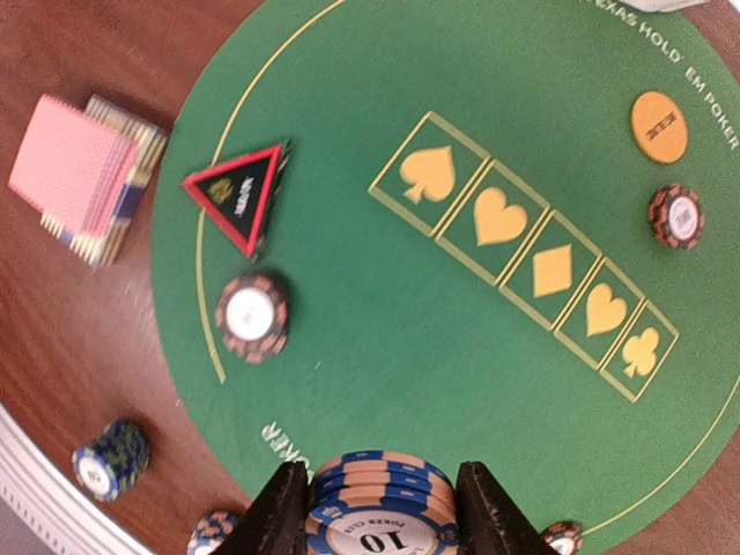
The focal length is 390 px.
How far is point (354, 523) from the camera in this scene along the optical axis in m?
0.074

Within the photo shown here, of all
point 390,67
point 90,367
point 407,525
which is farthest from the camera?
point 90,367

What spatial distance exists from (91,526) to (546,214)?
0.439m

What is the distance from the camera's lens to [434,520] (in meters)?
0.072

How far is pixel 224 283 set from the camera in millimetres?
215

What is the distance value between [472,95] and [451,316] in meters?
0.127

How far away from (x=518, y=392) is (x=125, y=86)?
32.5 centimetres

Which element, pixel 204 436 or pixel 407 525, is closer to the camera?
pixel 407 525

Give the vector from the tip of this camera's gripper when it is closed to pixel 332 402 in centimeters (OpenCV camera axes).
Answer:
(-2.7, 2.0, 12.8)

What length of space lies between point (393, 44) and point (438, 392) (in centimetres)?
20.5

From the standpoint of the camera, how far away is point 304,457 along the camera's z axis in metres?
0.223

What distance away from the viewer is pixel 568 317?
21.4 centimetres

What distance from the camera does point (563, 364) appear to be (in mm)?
216

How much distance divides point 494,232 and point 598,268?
0.071 m

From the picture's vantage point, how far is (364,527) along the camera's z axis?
2.93 inches

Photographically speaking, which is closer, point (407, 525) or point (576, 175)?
point (407, 525)

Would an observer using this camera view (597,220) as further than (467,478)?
Yes

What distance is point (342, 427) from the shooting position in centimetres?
22.1

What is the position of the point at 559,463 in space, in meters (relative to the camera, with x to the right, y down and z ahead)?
(0.122, 0.126, 0.222)

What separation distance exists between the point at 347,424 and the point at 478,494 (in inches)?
6.35

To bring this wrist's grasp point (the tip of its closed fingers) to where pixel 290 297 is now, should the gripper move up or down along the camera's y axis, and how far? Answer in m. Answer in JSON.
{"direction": "up", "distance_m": 0.042}

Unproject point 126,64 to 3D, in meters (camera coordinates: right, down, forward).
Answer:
(-0.173, -0.146, 0.207)

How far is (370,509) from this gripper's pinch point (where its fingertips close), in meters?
0.021

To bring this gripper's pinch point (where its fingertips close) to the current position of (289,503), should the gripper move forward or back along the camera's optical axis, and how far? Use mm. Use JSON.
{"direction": "back", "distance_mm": 22}

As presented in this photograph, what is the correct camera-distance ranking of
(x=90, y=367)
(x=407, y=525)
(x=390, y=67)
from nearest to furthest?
(x=407, y=525) < (x=390, y=67) < (x=90, y=367)

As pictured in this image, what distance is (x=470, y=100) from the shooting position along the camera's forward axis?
205 mm

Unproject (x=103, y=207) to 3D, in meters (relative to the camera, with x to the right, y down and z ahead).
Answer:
(-0.160, -0.040, 0.190)
